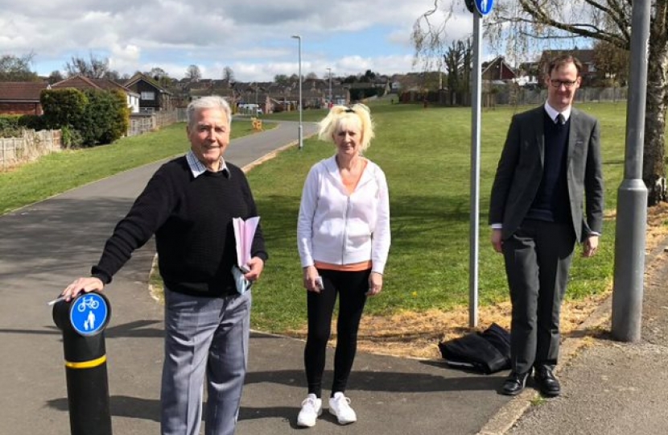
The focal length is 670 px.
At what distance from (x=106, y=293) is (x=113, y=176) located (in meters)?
14.5

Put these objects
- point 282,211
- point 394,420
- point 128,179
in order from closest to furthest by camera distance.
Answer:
point 394,420 < point 282,211 < point 128,179

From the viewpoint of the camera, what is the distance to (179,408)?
3.12 m

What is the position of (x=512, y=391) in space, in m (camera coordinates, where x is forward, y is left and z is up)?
(4.22, -1.12, -1.09)

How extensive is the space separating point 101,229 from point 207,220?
9775 millimetres

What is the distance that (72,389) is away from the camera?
257cm

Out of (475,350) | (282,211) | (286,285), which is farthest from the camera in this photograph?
(282,211)

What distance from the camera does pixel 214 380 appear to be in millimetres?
3324

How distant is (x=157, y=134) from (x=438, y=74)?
40.0 meters

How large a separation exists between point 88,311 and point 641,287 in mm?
4129

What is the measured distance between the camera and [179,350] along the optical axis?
3.09 m

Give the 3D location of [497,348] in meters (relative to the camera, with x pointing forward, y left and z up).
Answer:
(4.73, -1.15, -0.92)

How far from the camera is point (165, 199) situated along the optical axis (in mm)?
2938

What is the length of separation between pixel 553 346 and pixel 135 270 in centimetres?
594

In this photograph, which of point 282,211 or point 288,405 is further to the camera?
point 282,211

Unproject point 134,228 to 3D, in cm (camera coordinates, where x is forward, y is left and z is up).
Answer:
(286, 85, -5)

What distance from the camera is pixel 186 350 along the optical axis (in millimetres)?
3092

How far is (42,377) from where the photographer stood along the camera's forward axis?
15.7 feet

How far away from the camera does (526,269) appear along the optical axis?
4184 mm

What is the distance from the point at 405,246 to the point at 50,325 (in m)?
5.52

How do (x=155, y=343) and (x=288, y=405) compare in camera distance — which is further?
(x=155, y=343)

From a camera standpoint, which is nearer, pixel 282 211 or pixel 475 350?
pixel 475 350

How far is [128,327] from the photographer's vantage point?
6035mm
